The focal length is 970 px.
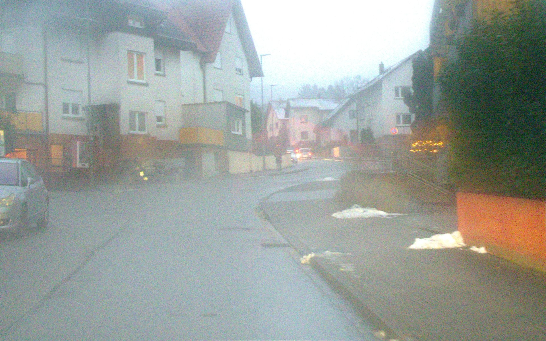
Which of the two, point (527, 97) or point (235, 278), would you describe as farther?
point (235, 278)

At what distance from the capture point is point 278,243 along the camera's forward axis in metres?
16.9

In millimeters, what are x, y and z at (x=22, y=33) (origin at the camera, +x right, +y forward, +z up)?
(-12067, 47353, 6454)

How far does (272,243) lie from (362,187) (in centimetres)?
963

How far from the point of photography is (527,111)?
1150 cm

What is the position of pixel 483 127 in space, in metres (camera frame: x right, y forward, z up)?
(2.83, 12.96, 0.53)

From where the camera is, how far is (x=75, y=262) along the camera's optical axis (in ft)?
46.4

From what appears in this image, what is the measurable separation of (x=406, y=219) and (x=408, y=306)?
1181 centimetres

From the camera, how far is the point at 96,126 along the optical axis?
49.1 m

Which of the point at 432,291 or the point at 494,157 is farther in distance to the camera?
the point at 494,157

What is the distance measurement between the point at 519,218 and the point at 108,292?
16.0 feet

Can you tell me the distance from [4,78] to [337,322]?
130 ft

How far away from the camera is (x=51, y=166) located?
151ft

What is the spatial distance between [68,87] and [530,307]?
134 feet

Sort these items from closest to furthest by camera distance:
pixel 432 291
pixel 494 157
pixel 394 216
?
pixel 432 291 < pixel 494 157 < pixel 394 216

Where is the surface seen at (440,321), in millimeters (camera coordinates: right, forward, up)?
(1440, 8281, -1308)

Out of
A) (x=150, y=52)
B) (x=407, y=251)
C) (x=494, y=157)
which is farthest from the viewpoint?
(x=150, y=52)

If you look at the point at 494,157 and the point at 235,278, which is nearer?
the point at 235,278

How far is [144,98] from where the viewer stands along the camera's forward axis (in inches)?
1965

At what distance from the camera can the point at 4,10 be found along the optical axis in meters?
48.2

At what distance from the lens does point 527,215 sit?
1140cm

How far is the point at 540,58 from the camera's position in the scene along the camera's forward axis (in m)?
10.6

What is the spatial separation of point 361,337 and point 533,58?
4.18 m
